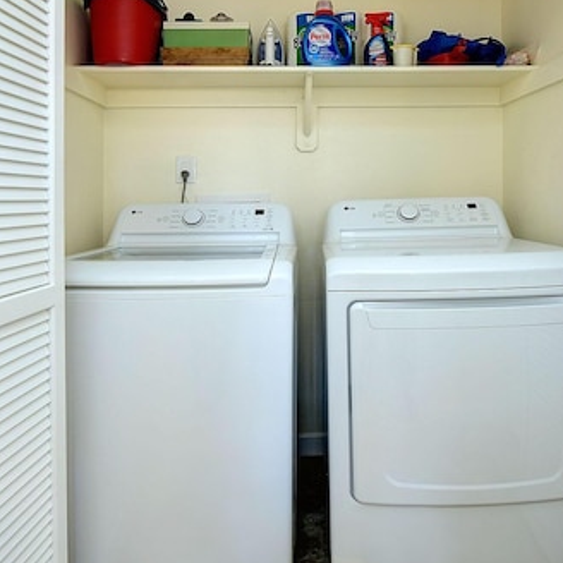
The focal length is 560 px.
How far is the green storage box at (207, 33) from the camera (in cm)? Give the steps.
Edge pixels: (161, 35), (250, 35)
Actual size ≈ 31.3 cm
Apparent size = 250 − 161 = 89 px
Depth = focal length × actual size / apparent size = 560 × 31.3 / 89 = 196.9 cm
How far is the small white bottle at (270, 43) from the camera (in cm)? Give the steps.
Edge pixels: (270, 20), (270, 66)
Actual size ≈ 16.5 cm
Apparent size = 66 − 20 = 46 px
Depth = focal length × actual size / apparent size = 560 × 16.5 / 46 = 200.9 cm
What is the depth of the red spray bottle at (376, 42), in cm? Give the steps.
Edge pixels: (377, 12), (377, 66)
Actual size ≈ 19.4 cm
Apparent size = 66 − 12 = 54 px
Depth = focal length × actual size / apparent size = 560 × 19.4 / 54 = 201.2 cm
